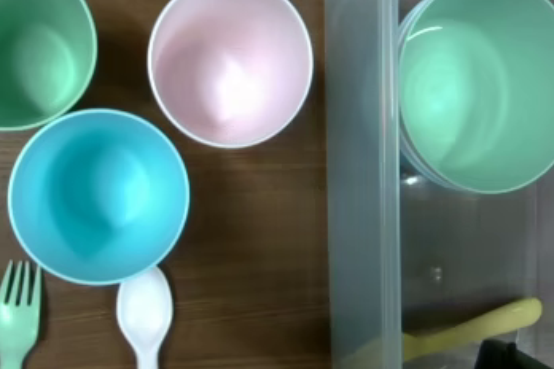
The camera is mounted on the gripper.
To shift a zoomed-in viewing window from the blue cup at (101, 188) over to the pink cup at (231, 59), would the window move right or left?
right
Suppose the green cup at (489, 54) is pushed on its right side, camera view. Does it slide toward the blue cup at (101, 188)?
yes
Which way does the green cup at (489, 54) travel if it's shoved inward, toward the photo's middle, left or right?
left
